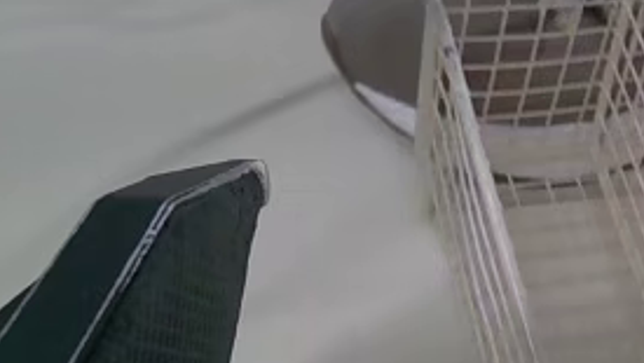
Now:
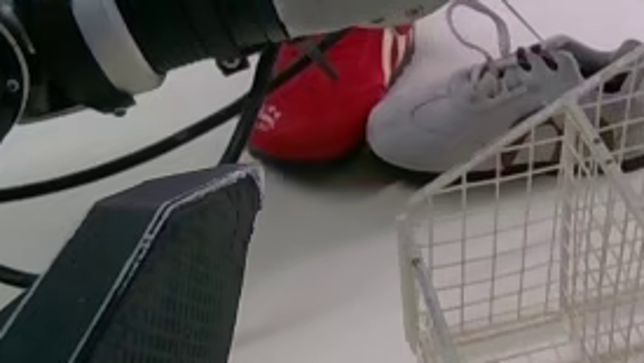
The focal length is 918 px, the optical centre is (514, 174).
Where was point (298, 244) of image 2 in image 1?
[315, 21]
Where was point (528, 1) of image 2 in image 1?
out of view
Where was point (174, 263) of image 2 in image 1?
on the gripper
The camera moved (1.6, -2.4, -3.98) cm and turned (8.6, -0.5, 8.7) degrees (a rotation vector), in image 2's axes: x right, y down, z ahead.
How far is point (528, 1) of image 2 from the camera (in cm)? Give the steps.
Same point in image 1: out of view, so can't triangulate
Estimated depth ≈ 63.2 cm
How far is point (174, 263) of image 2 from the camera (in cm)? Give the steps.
Same point in image 1: it moves with the camera, so can't triangulate
Estimated depth ≈ 7.7 cm
